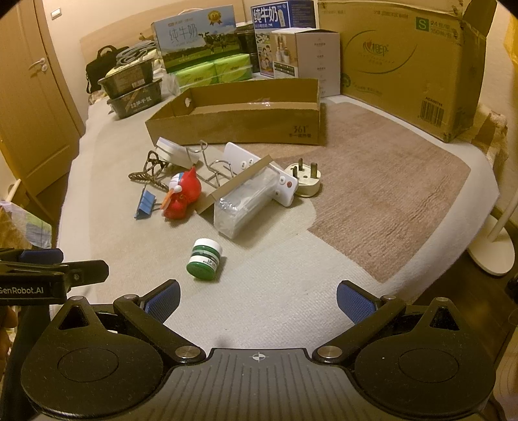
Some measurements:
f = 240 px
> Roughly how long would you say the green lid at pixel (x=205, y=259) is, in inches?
1.7 in
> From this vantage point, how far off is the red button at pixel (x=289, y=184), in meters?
0.290 m
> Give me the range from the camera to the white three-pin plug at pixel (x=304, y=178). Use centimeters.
30.8 cm
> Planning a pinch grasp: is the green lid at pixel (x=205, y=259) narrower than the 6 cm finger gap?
yes
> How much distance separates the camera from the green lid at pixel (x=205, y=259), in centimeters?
23.0 cm
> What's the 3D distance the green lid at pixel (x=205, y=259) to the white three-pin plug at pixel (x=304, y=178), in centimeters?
16.5 cm
